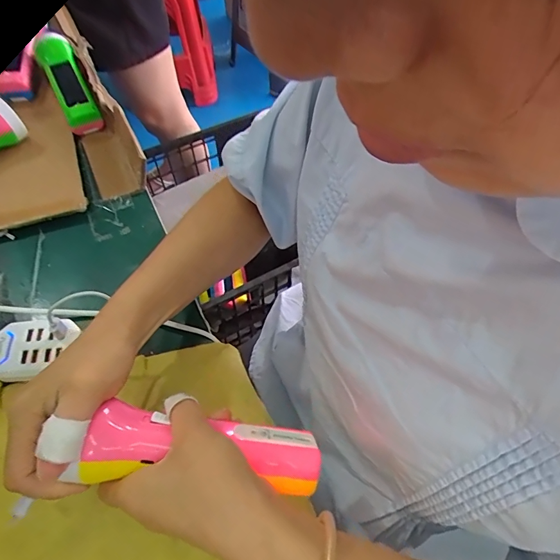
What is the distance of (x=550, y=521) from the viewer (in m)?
0.177

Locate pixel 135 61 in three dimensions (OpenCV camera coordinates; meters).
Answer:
(-0.284, -0.430, 0.796)

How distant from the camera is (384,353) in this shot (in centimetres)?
24.8

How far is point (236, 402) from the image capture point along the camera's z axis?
35.4cm

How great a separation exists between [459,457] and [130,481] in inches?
7.30

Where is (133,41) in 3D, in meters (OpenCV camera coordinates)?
(-0.286, -0.466, 0.787)

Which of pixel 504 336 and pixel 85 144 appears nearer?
pixel 504 336

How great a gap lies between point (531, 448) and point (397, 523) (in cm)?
17.2

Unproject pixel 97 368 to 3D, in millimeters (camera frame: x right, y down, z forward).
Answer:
(-112, 55, 247)

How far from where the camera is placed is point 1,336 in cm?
35.5

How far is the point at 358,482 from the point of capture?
34.2 centimetres

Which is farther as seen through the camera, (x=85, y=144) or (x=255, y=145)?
(x=85, y=144)

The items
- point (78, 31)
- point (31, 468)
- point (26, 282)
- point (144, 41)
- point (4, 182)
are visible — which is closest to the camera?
point (31, 468)

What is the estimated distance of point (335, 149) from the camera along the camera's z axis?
0.275 metres

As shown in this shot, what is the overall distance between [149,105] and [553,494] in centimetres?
90.8

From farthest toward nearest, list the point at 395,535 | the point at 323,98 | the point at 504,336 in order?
1. the point at 395,535
2. the point at 323,98
3. the point at 504,336

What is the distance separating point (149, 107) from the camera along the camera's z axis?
85.2 centimetres

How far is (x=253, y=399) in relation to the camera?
0.373 meters

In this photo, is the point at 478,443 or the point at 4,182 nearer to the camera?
the point at 478,443

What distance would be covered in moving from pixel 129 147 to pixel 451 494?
0.478m

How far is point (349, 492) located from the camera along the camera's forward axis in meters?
0.346

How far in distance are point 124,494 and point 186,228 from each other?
209 millimetres

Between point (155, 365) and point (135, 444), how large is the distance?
0.442ft
